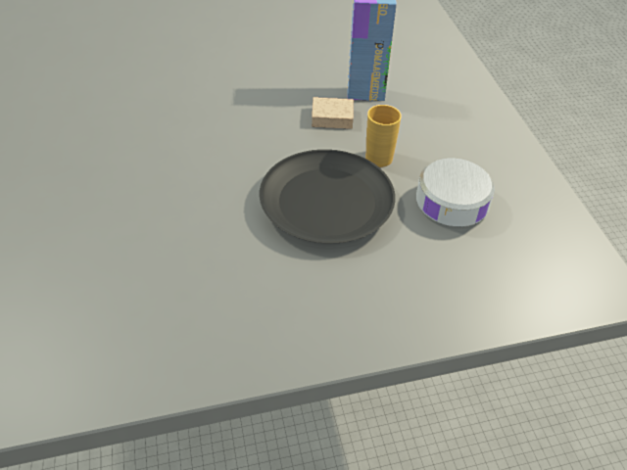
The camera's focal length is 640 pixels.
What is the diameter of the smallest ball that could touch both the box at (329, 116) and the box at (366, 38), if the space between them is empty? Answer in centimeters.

2.2

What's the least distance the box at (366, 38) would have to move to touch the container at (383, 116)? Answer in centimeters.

10.1

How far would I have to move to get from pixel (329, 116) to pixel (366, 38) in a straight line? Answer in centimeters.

10.6

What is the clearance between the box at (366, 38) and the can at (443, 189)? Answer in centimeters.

16.4

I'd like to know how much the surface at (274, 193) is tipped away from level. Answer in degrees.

24

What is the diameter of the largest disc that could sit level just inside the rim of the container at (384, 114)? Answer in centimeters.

3.6

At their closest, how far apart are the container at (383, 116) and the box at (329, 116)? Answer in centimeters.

4.6

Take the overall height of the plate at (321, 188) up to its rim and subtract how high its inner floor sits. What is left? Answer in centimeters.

1.2

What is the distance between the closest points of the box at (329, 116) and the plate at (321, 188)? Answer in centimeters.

6.2

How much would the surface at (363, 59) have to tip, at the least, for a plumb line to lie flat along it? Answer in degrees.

0

